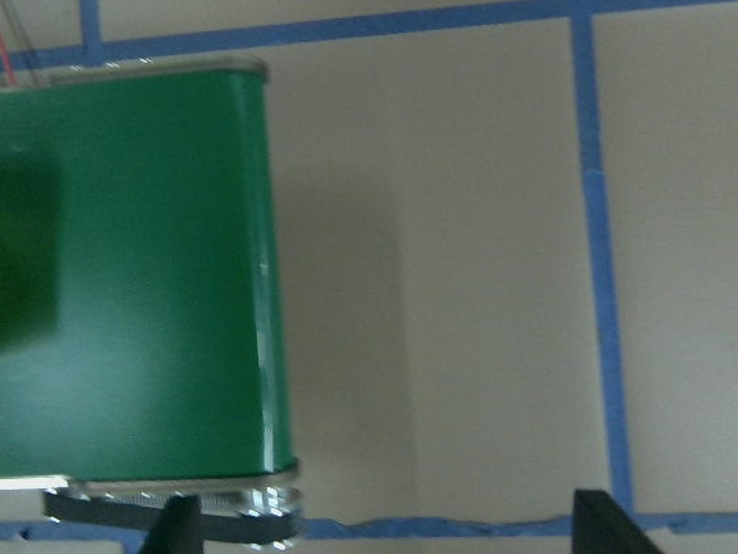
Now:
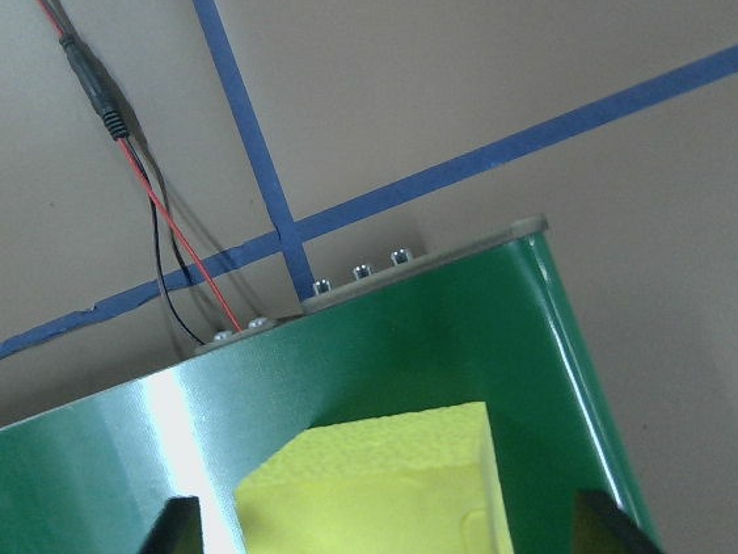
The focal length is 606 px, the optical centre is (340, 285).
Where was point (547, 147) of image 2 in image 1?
[325, 42]
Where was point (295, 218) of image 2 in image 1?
[103, 39]
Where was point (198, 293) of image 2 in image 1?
out of view
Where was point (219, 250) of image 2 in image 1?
[29, 47]
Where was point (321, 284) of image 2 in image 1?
hidden
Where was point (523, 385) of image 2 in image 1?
[208, 189]
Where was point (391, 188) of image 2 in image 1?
[191, 37]
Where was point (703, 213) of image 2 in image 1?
[424, 132]
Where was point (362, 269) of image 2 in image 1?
hidden
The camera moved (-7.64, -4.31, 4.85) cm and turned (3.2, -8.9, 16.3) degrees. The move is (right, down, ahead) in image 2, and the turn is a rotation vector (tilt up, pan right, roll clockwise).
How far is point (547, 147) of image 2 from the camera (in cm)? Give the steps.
Match in image 1: (325, 42)
Lens distortion: small
Without the rotation = (325, 42) rotated by (-3.2, 8.9, -16.3) degrees = (356, 81)
Parallax in x = 356 − 547 = -191 px
Pixels from centre = 356 − 340 = 16 px
Depth = (focal length × move right − pixels from centre × move ahead) / parallax = (606 × (-7.64) − 16 × 4.85) / (-191) = (-4629.84 − 77.6) / (-191) = -4707.44 / (-191) = 24.6 cm
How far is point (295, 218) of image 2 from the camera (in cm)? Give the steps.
Match in image 1: (103, 39)
Lens distortion: small
Without the rotation = (103, 39) rotated by (-3.2, 8.9, -16.3) degrees = (158, 147)
Parallax in x = 158 − 295 = -137 px
Pixels from centre = 158 − 340 = -182 px
Depth = (focal length × move right − pixels from centre × move ahead) / parallax = (606 × (-7.64) − (-182) × 4.85) / (-137) = (-4629.84 − (-882.7)) / (-137) = -3747.14 / (-137) = 27.4 cm
